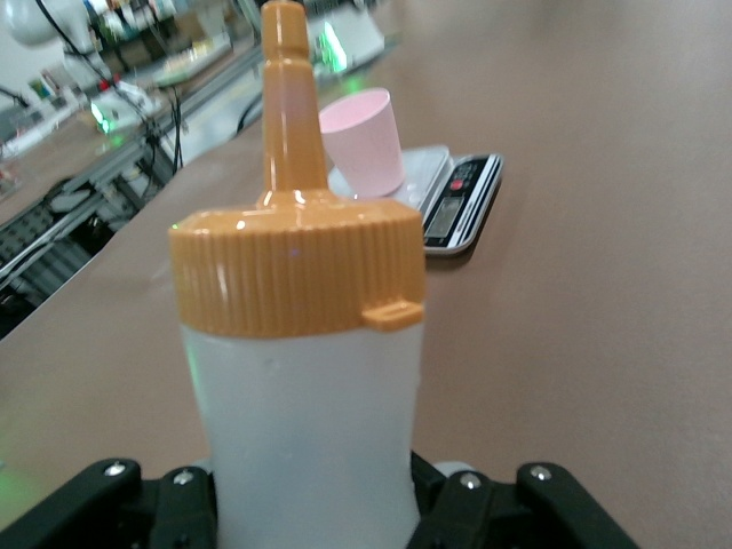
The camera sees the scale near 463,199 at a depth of 42 cm.
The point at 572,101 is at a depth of 51 cm.
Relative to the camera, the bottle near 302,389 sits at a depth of 8 cm.
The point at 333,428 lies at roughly 8 cm from the camera.
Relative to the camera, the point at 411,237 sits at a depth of 9 cm.
